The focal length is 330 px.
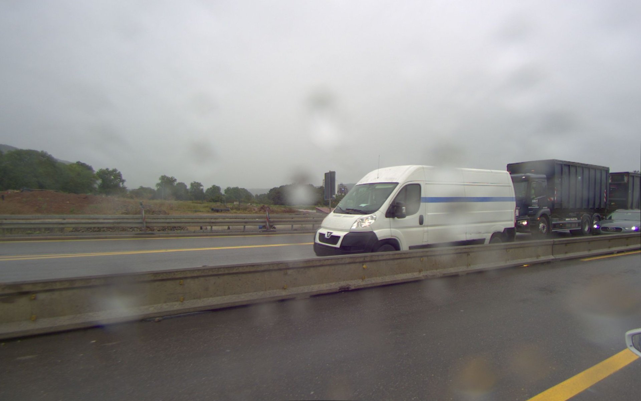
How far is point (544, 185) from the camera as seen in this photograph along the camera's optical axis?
17.0 m

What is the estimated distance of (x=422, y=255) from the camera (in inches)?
264

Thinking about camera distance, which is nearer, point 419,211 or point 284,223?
point 419,211

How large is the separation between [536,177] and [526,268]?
11167 mm

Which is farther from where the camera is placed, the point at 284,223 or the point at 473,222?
the point at 284,223

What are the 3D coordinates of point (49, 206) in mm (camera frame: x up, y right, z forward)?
(-478, -45924, 55242)

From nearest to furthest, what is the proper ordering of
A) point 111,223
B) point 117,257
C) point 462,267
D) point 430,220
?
1. point 462,267
2. point 430,220
3. point 117,257
4. point 111,223

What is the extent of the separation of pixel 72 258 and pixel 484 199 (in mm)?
10778

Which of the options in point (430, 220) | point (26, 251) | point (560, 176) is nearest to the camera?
point (430, 220)

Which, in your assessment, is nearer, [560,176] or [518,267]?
[518,267]

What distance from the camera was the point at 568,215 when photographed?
17842mm

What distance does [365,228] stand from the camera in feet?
24.5

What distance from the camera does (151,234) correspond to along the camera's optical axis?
14.5 metres

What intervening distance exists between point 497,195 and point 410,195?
3326 mm

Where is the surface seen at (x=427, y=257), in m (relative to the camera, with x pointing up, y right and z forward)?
(-1.08, 2.17, 6.82)

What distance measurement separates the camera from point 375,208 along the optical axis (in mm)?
7614

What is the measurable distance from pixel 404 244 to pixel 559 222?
48.3ft

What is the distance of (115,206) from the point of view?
19.3 meters

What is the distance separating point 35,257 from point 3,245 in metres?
3.35

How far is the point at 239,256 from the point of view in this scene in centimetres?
886

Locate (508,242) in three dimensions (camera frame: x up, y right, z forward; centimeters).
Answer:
(-94, 459, 814)

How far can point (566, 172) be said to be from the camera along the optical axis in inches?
670

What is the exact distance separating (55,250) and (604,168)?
88.0 ft
